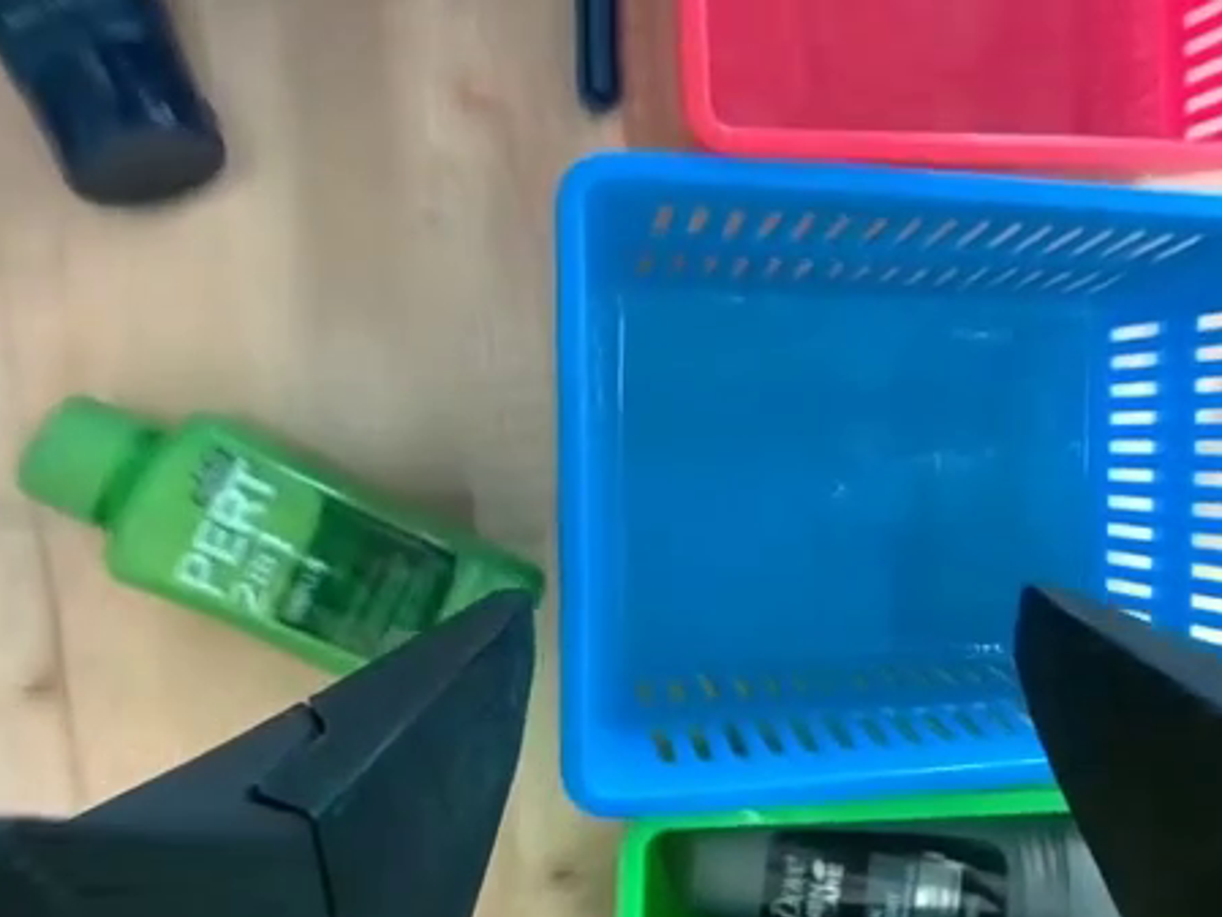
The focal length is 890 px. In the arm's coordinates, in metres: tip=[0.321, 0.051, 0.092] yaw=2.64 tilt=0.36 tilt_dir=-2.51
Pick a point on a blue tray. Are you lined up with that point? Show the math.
Blue tray: pixel (934, 246)
Going straight down, the gripper lands at: (692, 551)
Offset right in the image: about 0.047 m
Offset up in the image: about 0.067 m
Image right, in the arm's axes = (cos(yaw), sin(yaw)) = (cos(2.64), sin(2.64)) = (-0.877, 0.481)
Image up, in the arm's axes = (-sin(yaw), cos(yaw)) = (-0.481, -0.877)
Move = offset right * image right + offset up * image up = 0.047 * (-0.877, 0.481) + 0.067 * (-0.481, -0.877) = (-0.073, -0.036) m
Goal = tip + move = (0.321, 0.051) + (-0.073, -0.036) = (0.248, 0.015) m
Distance to move = sqrt((-0.073)^2 + (-0.036)^2) = 0.081 m
Lined up (within 0.02 m)? 0.081 >= 0.02, so no
